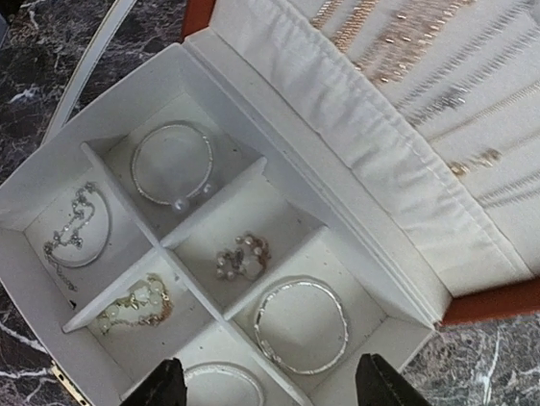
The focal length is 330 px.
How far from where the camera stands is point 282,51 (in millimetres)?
152

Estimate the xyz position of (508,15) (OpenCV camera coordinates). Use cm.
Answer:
(7.7, -5.9, 7.4)

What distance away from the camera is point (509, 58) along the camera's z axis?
0.083m

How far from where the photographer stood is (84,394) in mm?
129

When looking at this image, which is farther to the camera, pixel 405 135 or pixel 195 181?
pixel 195 181

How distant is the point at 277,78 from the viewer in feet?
0.549

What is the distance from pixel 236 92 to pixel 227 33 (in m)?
0.037

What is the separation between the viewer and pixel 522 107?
0.090 m

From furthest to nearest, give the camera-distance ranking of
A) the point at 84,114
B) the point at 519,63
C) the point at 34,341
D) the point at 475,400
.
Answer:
the point at 475,400 → the point at 34,341 → the point at 84,114 → the point at 519,63

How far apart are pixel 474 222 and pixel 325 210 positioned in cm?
7.8

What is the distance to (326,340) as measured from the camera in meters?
0.213

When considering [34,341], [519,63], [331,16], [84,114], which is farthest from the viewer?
[34,341]

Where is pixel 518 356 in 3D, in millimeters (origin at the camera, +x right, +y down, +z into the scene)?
(240, 148, 231)

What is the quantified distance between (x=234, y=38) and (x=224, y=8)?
19 mm

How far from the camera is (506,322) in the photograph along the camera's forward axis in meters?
0.235

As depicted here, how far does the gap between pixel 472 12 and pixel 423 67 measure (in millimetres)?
31

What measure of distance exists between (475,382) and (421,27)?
281 millimetres

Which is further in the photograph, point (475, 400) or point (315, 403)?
point (475, 400)

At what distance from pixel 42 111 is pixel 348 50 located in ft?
0.759

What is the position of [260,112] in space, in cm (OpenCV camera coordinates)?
(-0.5, -4.8, 17.2)

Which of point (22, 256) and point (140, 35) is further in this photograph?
point (140, 35)

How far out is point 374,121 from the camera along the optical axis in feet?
0.456

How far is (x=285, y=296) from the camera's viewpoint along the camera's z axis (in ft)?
0.703
